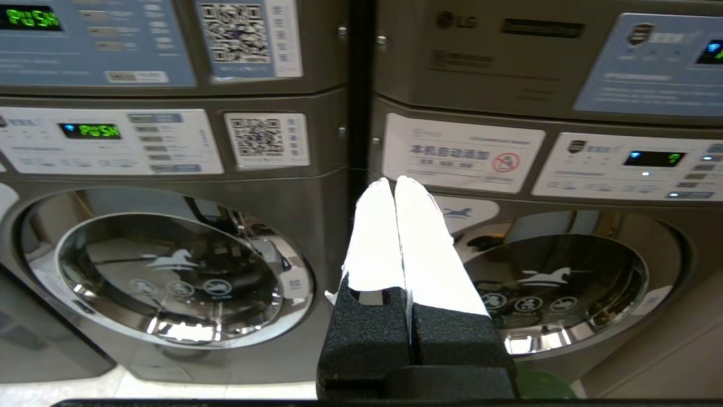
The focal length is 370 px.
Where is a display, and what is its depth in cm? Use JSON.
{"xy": [641, 159], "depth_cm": 45.2}
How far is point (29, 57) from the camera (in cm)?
38.2
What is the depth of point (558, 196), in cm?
50.4
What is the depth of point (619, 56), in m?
0.363
